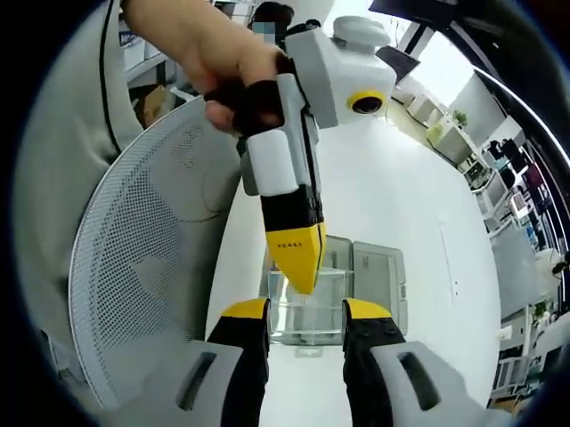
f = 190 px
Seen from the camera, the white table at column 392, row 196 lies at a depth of 45.4 cm.
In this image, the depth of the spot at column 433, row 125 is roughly 292.0 cm.
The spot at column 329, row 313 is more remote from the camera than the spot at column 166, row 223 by 5.8 cm.
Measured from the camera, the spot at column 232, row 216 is 29.9 cm away.
